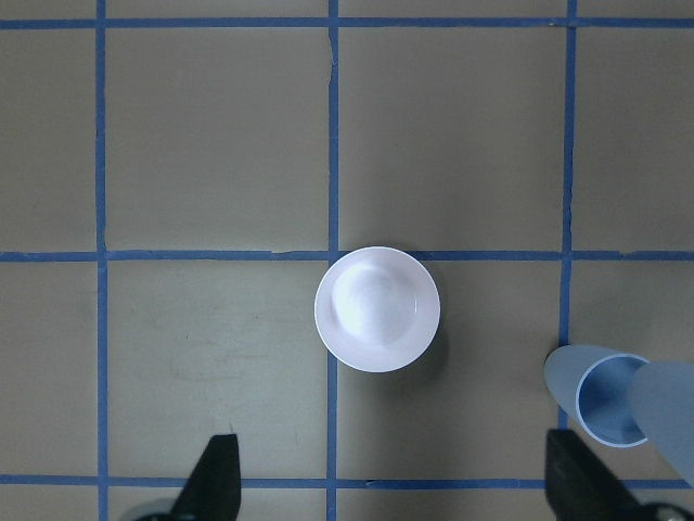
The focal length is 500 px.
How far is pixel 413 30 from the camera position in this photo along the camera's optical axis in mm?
516

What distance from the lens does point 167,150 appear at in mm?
521

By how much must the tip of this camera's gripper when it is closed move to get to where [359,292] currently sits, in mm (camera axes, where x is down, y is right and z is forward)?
(-27, -3, 358)

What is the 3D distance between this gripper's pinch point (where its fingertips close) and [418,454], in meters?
0.396

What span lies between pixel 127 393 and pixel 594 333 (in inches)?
19.34

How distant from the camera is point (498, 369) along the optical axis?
0.523 meters

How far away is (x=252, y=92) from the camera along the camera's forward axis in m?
0.519

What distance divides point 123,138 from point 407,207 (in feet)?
0.993

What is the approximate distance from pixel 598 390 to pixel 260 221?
0.378 meters

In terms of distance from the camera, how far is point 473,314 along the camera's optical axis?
522 mm

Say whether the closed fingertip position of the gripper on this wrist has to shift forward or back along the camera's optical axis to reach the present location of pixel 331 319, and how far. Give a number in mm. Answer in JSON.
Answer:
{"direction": "forward", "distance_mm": 349}

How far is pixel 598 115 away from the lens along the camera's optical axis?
0.517 meters

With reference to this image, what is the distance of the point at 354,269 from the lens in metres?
0.512

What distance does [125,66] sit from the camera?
51.9cm

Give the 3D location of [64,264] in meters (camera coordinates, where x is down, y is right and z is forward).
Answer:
(0.002, -0.298, 0.524)

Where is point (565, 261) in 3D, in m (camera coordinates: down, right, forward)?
(-0.002, 0.223, 0.520)

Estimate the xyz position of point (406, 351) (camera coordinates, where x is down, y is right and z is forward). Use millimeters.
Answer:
(87, 55, 494)

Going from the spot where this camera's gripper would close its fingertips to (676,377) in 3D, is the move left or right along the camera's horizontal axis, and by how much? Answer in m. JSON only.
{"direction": "right", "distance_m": 0.251}

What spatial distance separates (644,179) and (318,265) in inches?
13.72

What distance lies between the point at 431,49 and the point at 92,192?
1.245 ft

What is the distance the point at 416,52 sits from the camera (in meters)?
0.516

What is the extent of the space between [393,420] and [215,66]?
1.345ft
